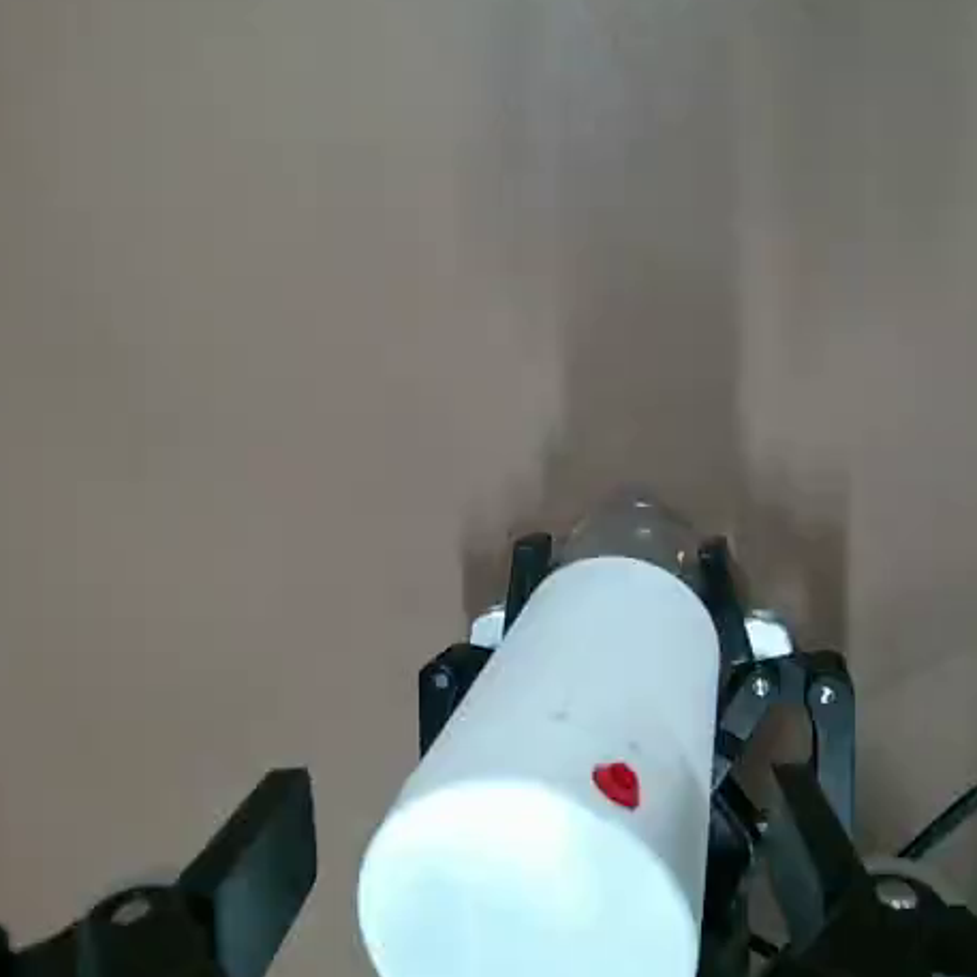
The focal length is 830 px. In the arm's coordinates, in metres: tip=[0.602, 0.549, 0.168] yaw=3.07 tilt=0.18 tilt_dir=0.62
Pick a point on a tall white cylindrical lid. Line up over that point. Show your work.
Tall white cylindrical lid: at (535, 860)
Spot straight below the gripper: (547, 774)
Error right in the picture ≈ 0.002 m
Error up in the picture ≈ -0.001 m
Picture right, in the arm's axes = (cos(yaw), sin(yaw)) = (cos(3.07), sin(3.07)) = (-0.997, 0.072)
Picture up, in the arm's axes = (-sin(yaw), cos(yaw)) = (-0.072, -0.997)
Move = error right · picture right + error up · picture up = 0.002 · (-0.997, 0.072) + (-0.001) · (-0.072, -0.997) = (-0.002, 0.001) m
New position = tip + move = (0.602, 0.549) + (-0.002, 0.001) = (0.600, 0.550) m
Length of the move = √((-0.002)² + 0.001²) = 0.002 m
Lined up before the move (within 0.02 m)? 0.002 < 0.02, so yes
